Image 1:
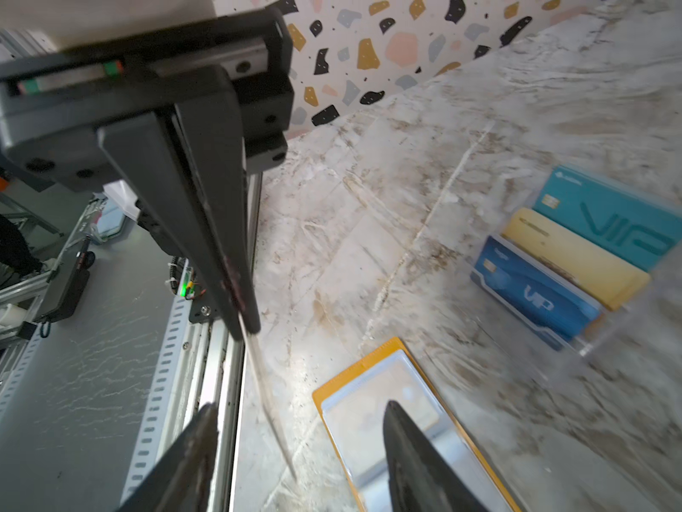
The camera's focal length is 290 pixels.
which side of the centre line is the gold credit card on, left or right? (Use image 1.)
Right

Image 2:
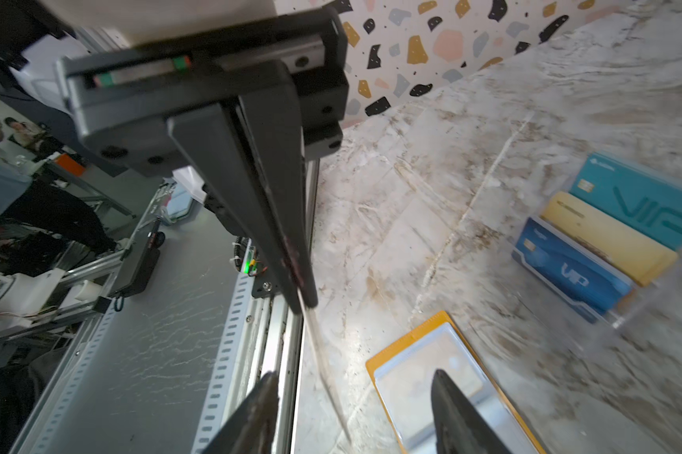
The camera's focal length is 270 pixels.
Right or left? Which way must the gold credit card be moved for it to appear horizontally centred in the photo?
Left

